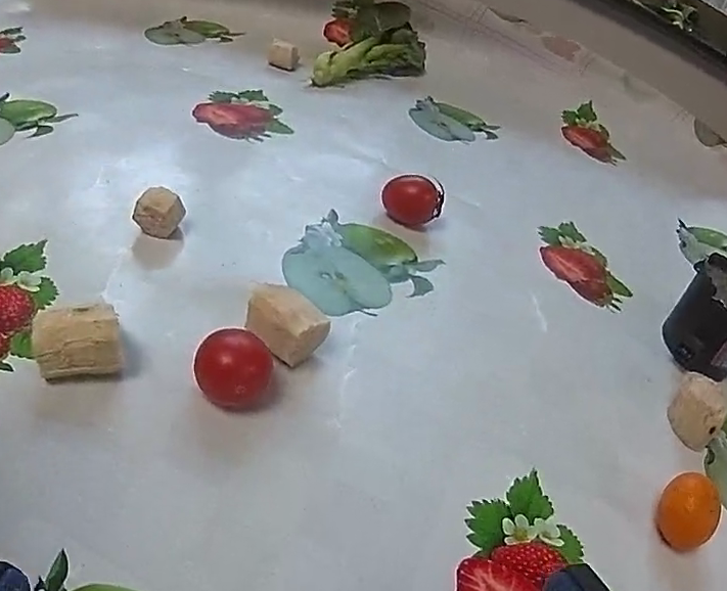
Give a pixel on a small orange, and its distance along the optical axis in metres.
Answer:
[689,510], 0.251 metres

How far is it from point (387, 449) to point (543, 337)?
0.137 m

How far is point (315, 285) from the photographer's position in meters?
0.326

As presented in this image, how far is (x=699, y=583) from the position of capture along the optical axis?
9.88 inches

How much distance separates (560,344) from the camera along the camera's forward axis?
0.351 metres

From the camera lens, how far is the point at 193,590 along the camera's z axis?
7.50 inches

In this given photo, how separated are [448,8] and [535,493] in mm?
522

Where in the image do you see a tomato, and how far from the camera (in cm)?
[232, 367], 24.2 cm

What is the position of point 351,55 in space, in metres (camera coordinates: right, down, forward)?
(-0.006, -0.217, 0.539)

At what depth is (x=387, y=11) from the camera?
61.6cm

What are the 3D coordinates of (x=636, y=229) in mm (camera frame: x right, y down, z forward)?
(235, -62, 505)

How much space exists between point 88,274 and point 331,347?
12.5cm

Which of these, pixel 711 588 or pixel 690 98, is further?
pixel 690 98

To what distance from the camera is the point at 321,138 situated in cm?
45.2

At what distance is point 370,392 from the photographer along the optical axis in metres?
0.282

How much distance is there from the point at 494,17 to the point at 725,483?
1.635ft

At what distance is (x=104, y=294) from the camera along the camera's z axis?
0.281 m

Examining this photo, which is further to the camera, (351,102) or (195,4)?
(195,4)
